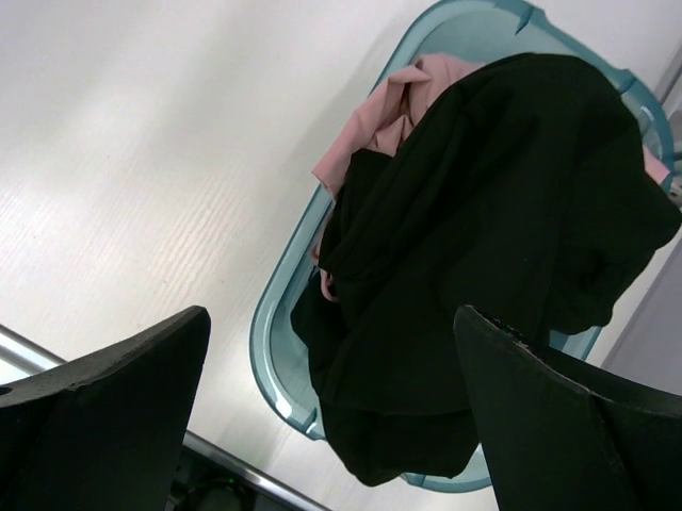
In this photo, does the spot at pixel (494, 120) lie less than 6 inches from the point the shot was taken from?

No

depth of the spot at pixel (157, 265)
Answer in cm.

Around 36.4 centimeters

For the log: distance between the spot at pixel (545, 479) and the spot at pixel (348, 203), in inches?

Around 8.2 inches

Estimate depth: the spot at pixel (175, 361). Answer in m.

Around 0.118 meters

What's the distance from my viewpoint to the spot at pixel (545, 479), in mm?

Around 87 millimeters

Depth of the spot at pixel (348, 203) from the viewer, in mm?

Around 274 millimeters

